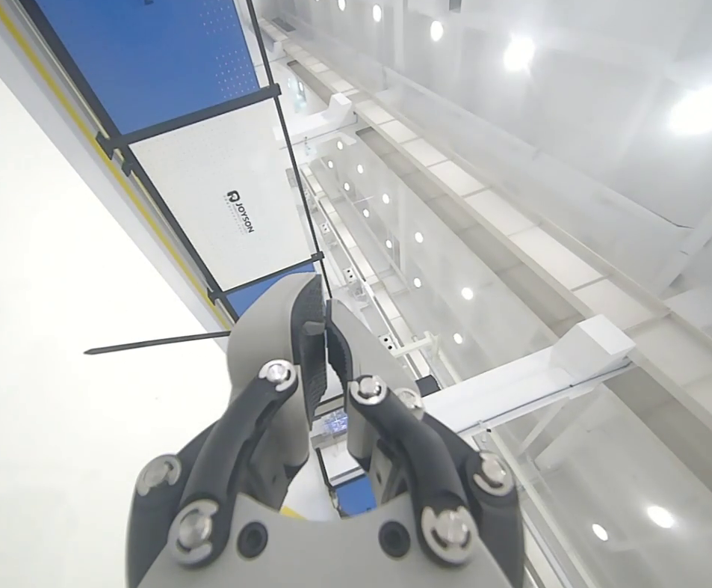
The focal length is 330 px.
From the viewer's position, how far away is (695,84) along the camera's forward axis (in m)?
2.16

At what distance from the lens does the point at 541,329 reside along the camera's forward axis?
3512 mm

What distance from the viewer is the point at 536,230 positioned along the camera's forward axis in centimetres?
327.2

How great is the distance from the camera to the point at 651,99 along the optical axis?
2380mm

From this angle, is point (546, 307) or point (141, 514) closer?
point (141, 514)

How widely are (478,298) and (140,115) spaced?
375.7 centimetres

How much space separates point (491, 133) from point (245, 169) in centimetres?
296.5

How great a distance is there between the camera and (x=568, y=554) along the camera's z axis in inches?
156.74

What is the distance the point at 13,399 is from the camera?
0.602ft

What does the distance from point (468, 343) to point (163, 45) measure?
4268 mm

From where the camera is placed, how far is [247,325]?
10.4 centimetres

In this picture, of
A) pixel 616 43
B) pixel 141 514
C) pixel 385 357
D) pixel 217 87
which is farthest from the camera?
pixel 616 43

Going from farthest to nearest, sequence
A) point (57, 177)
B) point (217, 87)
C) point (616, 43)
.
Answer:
1. point (616, 43)
2. point (217, 87)
3. point (57, 177)

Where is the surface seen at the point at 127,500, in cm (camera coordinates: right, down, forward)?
(-19.6, 17.4, 26.8)

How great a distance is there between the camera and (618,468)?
326.6 centimetres

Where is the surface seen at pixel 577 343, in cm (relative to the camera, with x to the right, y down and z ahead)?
(153.9, 33.1, 262.5)

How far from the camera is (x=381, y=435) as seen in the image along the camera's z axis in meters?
0.08

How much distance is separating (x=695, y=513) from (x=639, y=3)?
3.48m

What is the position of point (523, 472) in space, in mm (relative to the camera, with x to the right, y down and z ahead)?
(1886, 2048, 4281)

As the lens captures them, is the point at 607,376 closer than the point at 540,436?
Yes

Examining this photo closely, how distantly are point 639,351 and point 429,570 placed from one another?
123.11 inches

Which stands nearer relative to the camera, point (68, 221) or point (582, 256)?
point (68, 221)

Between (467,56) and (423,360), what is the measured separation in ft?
12.12
